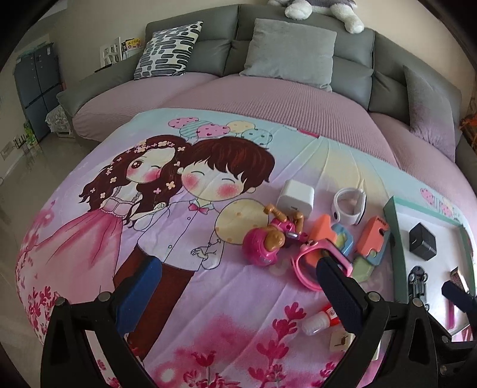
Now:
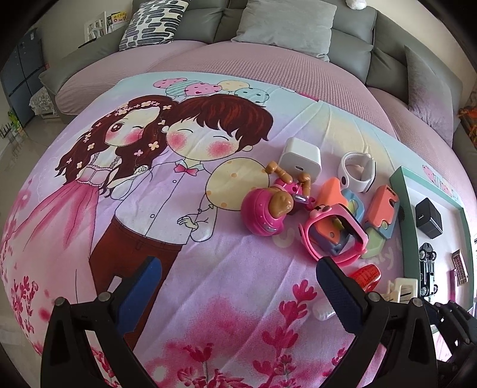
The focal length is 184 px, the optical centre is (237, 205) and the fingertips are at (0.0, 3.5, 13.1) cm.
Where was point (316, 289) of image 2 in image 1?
[306, 310]
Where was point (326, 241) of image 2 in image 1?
[315, 269]
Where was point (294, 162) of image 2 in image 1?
[289, 203]
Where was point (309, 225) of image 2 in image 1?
[299, 257]
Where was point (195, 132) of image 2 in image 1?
[206, 175]
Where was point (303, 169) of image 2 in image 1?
[297, 209]
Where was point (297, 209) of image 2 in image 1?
[292, 243]
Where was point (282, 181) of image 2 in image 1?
[278, 221]
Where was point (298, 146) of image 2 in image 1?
[294, 188]
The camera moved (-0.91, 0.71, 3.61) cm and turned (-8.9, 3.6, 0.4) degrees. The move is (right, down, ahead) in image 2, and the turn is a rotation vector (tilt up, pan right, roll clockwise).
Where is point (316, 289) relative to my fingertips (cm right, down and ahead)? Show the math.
Same point in image 1: (306, 310)
Lens distortion: large, but it mostly cancels out here
Corrected for the turn = (306, 310) rotated by (8.9, -3.6, -0.4) degrees = (289, 273)
Shift in x = 289 - 316 = -27 px
Pixels from centre = 289 - 237 = 52 px
Depth = (focal length · move right - pixels from centre · move ahead) / shift = (184 · (-0.91) - 52 · 3.61) / (-27) = (-167.44 - 187.72) / (-27) = -355.16 / (-27) = 13.2 cm
Right of the camera ≈ 6.7 cm
Down from the camera ≈ 7.1 cm
From the fingertips = (right, down, depth) - fingertips = (6.7, 7.1, 13.2) - (0.0, 3.5, 13.1) = (6.7, 3.6, 0.1) cm
Between the fingers? no
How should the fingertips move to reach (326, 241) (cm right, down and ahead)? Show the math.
Same point in image 1: (315, 269)
Lens distortion: large, but it mostly cancels out here
Corrected for the turn = (315, 269) rotated by (8.9, -3.6, -0.4) degrees = (299, 237)
Shift in x = 299 - 326 = -27 px
Pixels from centre = 299 - 237 = 62 px
Depth = (focal length · move right - pixels from centre · move ahead) / shift = (184 · (-0.91) - 62 · 3.61) / (-27) = (-167.44 - 223.82) / (-27) = -391.26 / (-27) = 14.5 cm
Right of the camera ≈ 7.8 cm
Down from the camera ≈ 3.1 cm
From the fingertips = (right, down, depth) - fingertips = (7.8, 3.1, 14.5) - (0.0, 3.5, 13.1) = (7.8, -0.4, 1.4) cm
Between the fingers? no
